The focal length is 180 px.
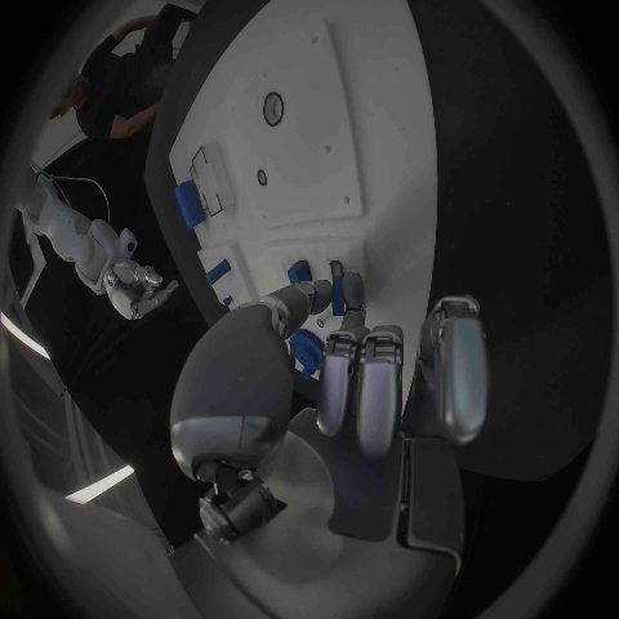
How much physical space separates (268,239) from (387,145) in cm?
14.4

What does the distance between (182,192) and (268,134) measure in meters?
0.184

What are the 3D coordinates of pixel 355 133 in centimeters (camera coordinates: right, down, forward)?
(2.8, -9.0, 8.8)

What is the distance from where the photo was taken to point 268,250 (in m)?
0.186

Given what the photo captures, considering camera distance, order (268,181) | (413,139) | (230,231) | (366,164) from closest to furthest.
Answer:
(413,139) < (366,164) < (268,181) < (230,231)

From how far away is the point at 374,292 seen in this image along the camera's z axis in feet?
0.484

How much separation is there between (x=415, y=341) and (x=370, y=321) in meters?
0.046

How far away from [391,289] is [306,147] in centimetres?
11.0

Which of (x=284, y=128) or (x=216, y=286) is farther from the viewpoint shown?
(x=216, y=286)

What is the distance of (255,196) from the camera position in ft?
0.512

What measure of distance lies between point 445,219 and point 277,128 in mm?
131

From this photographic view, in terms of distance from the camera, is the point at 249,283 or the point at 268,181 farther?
the point at 249,283

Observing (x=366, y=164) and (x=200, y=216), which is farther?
(x=200, y=216)

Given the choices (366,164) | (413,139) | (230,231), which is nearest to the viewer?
(413,139)

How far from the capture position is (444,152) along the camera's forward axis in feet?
0.221

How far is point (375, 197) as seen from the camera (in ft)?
0.348

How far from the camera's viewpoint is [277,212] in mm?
151

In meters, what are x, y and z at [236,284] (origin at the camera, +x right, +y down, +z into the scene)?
(-0.122, -0.034, 0.269)

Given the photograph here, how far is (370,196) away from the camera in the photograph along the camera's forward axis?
108 millimetres

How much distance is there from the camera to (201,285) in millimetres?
467

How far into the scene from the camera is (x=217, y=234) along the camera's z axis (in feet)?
0.825

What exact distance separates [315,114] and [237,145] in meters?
0.099

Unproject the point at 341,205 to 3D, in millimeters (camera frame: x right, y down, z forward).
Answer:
(21, -60, 116)
